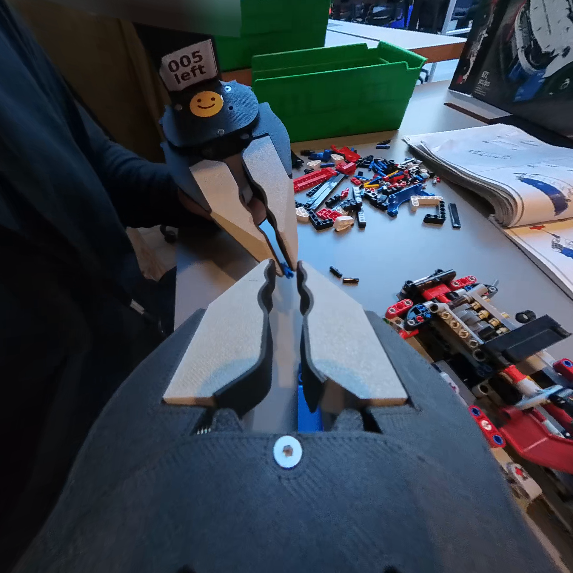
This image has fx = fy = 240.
Now determine: the surface at (431, 28) or the surface at (279, 127), which is farther from the camera?
[A] the surface at (431, 28) [B] the surface at (279, 127)
Answer: [A]
Work out how far the surface at (406, 16) is from the camera's viewpoint.
[A] 1632.7 centimeters [B] 500.4 centimeters [C] 903.9 centimeters [D] 277.0 centimeters
Answer: [D]
Who is nearer to the camera, the surface at (101, 133) or the surface at (4, 267)?
[A] the surface at (101, 133) [B] the surface at (4, 267)
Answer: [B]
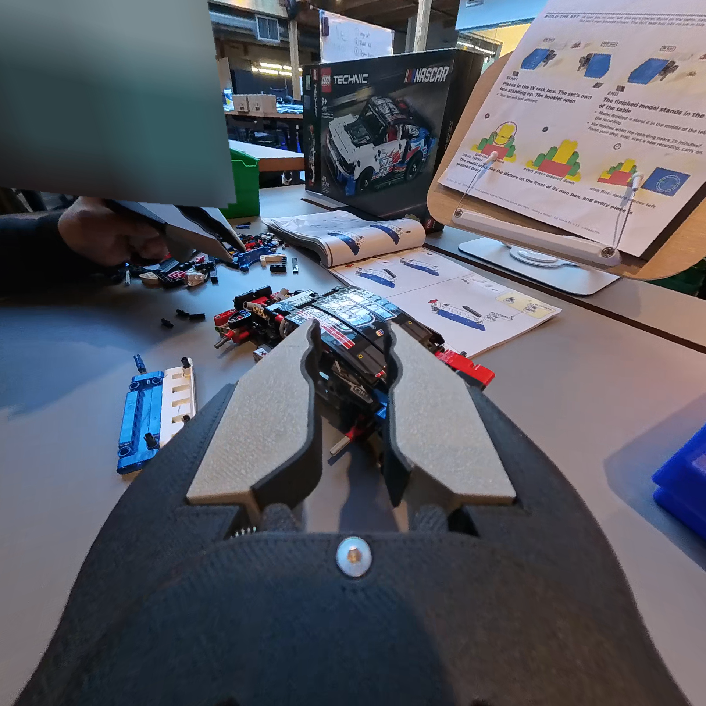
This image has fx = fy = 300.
Now determine: the printed sheet at (596, 126) or the panel at (156, 409), which is farther from the camera?
[A] the printed sheet [B] the panel
Answer: [A]
Work out how far the surface at (605, 38) is from the camera's viewpoint.
[A] 55.0 centimeters [B] 85.3 centimeters [C] 35.5 centimeters [D] 132.2 centimeters
Answer: [C]
Who is nearer to the camera, the surface at (537, 419) or the surface at (585, 24)?
[A] the surface at (537, 419) [B] the surface at (585, 24)
Answer: [A]
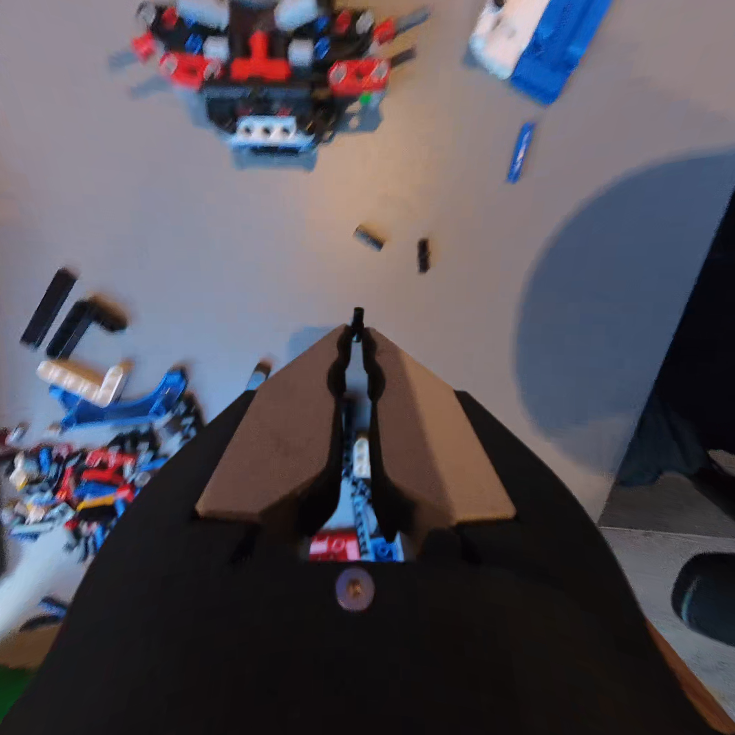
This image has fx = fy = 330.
Now determine: the table at (221, 231) or the small black pin at (357, 319), which is farther from the camera?
[A] the table [B] the small black pin
Answer: [A]
Work out how far the partly built car at (263, 66) is from the camera's viewpoint.
[A] 12.2 centimeters [B] 6.9 centimeters
Answer: [A]
Who is nearer to the camera, the surface at (343, 61) or the surface at (440, 104)?
[A] the surface at (343, 61) [B] the surface at (440, 104)
Answer: [A]
